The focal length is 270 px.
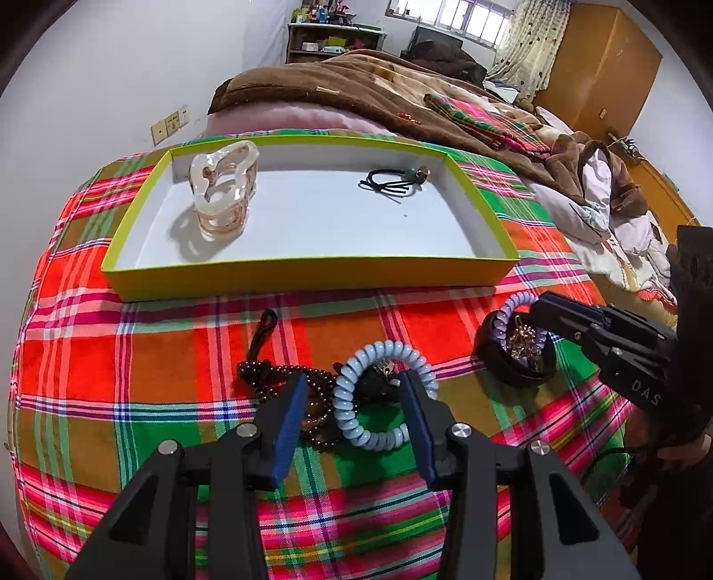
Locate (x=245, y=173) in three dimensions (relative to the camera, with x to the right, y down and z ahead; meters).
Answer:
(-0.074, -0.093, 0.164)

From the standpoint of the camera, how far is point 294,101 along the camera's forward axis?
1.167 ft

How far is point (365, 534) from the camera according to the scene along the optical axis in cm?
9.8

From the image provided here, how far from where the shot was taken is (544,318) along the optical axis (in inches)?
5.68

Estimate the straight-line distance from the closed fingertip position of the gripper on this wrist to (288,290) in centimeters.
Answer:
6.4

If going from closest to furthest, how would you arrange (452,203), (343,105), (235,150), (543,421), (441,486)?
(441,486) < (543,421) < (235,150) < (452,203) < (343,105)

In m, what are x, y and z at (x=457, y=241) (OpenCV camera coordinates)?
(0.088, -0.055, 0.213)

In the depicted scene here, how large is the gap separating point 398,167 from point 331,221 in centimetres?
11.2

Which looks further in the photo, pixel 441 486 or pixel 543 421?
pixel 543 421

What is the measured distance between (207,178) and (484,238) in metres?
0.22

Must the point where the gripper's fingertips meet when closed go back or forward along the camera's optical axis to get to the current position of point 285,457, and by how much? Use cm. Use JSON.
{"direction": "back", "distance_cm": 5.4}

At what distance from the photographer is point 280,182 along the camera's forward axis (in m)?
0.21

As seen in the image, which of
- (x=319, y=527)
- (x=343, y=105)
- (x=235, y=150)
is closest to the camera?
(x=319, y=527)

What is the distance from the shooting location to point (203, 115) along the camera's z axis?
0.95m

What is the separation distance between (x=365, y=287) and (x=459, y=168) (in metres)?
0.17

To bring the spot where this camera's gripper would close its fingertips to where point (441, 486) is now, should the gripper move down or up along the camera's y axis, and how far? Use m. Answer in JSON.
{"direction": "down", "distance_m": 0.017}

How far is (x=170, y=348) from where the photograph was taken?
127mm

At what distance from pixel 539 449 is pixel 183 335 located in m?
0.17

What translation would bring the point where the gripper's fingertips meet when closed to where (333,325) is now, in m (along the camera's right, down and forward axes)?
(-0.010, -0.024, 0.024)

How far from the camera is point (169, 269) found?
0.12 m

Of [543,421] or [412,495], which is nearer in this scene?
[412,495]

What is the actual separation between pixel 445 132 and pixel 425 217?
36.3 centimetres

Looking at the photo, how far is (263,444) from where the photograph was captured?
0.239 feet

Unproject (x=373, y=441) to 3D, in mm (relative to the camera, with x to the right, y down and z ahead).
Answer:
(10, 62, 117)

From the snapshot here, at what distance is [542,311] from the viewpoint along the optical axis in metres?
0.14

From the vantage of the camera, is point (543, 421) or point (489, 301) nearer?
point (543, 421)

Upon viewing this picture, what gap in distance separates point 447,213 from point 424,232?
1.71 inches
